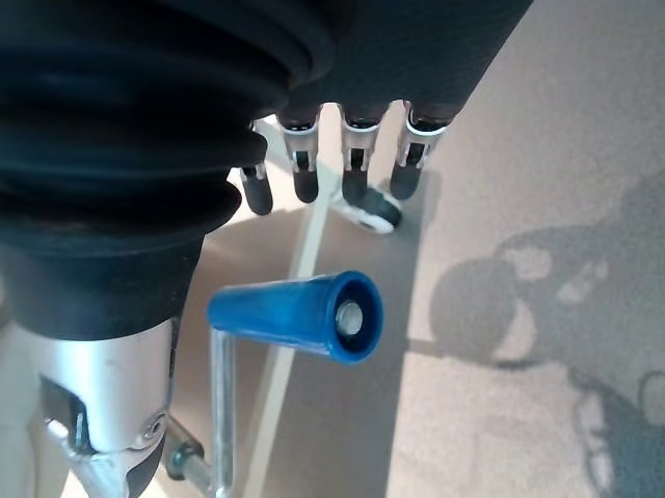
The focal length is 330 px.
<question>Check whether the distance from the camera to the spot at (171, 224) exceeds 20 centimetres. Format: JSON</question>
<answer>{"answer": false}</answer>
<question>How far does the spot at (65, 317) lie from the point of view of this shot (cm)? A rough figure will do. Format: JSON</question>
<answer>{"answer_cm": 12}</answer>
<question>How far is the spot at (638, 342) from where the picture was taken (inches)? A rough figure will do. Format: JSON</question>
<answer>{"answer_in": 15}</answer>
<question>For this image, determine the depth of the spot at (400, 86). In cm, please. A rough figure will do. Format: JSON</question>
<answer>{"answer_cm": 9}</answer>
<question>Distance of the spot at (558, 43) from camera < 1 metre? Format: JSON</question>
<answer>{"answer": true}</answer>
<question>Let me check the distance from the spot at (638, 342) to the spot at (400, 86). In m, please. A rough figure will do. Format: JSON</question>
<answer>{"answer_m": 0.49}</answer>
